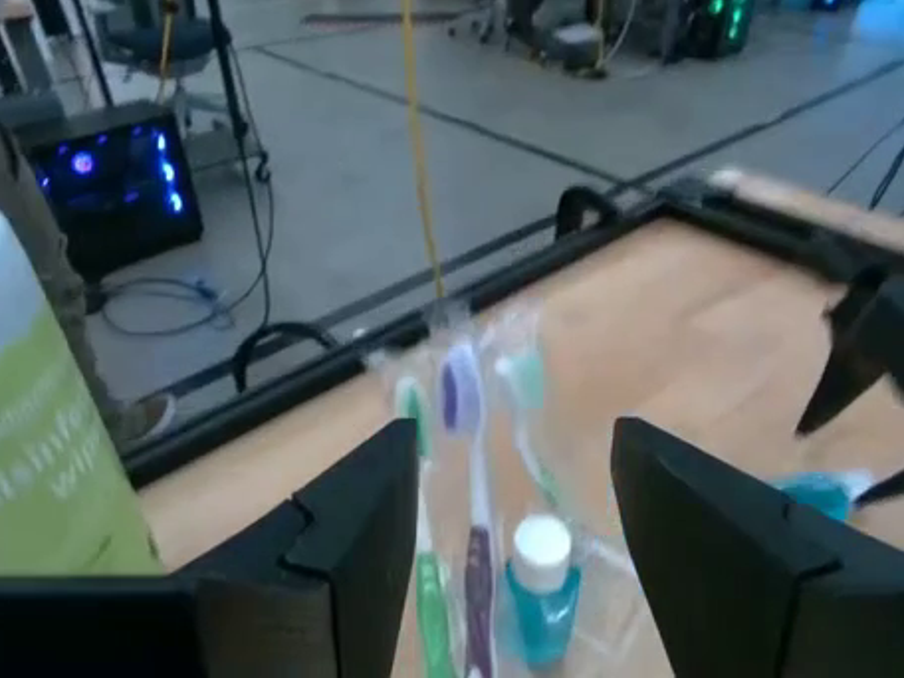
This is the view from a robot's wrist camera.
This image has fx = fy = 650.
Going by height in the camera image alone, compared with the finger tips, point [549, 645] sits lower.
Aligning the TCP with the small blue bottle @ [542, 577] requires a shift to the right.
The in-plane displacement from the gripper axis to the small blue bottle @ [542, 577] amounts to 25 millimetres to the right and 125 millimetres down.
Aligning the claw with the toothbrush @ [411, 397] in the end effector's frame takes 41 millimetres to the left and 146 millimetres down.
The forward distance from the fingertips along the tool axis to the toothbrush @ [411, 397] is 314 millimetres.
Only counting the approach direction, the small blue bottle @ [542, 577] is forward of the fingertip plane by 109 millimetres.
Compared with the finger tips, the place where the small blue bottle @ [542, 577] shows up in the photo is lower.
